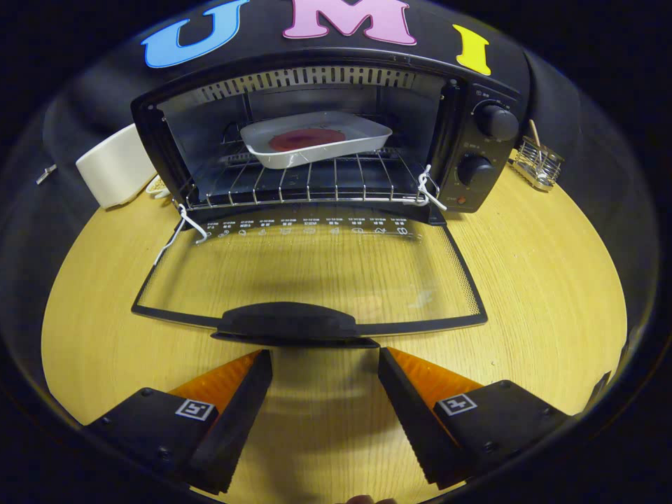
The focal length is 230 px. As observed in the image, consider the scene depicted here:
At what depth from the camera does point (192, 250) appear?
22.4 centimetres

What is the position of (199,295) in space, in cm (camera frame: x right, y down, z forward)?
(-13.2, 4.8, 19.0)

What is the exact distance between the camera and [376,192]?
0.665 feet

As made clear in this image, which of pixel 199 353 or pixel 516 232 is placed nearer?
pixel 199 353

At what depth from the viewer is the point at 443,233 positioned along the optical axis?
240 millimetres

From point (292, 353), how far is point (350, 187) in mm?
173

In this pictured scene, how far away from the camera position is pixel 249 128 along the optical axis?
0.743ft

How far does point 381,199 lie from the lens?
0.202 meters

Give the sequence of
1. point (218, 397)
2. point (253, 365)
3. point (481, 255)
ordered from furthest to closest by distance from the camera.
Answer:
1. point (481, 255)
2. point (253, 365)
3. point (218, 397)

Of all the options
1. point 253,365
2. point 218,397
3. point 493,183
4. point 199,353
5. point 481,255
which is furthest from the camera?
point 481,255

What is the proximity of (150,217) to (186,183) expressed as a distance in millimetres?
153

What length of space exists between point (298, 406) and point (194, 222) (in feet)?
0.705

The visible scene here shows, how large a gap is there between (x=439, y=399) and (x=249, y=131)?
0.320 metres

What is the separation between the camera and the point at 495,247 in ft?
0.757

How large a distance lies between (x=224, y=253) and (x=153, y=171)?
334 millimetres

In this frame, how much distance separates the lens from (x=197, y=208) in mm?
201

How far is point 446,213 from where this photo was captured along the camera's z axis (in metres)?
0.265

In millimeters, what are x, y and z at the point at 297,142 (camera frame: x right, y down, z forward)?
(-38, -130, 209)

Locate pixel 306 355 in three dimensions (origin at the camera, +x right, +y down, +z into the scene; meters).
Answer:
(-0.022, 0.092, 0.160)

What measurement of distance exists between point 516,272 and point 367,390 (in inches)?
8.66

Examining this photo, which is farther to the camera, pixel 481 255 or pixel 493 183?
pixel 481 255

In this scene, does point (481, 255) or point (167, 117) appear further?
point (481, 255)

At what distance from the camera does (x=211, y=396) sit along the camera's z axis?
7.5cm
